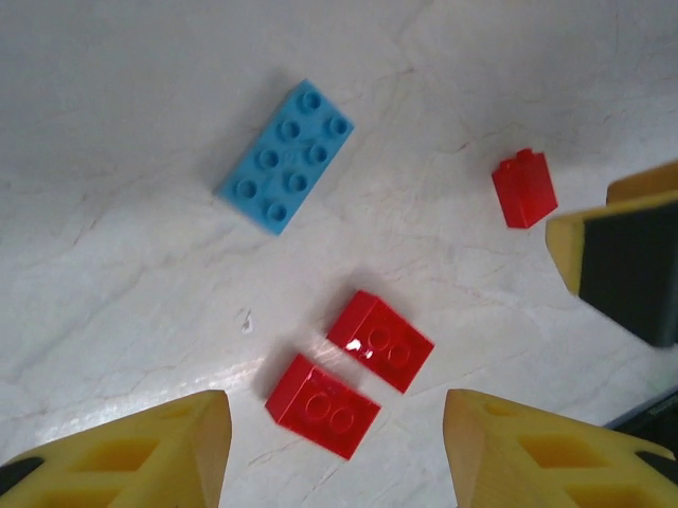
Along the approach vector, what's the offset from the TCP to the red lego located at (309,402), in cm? about 7.8 cm
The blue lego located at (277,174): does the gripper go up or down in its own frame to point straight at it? up
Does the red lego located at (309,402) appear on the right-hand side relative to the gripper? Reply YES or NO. NO
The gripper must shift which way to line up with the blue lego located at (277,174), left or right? left
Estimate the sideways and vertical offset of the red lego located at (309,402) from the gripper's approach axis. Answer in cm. 1.2 cm left, 7.7 cm down
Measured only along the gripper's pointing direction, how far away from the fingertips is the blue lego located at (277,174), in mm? about 108 mm
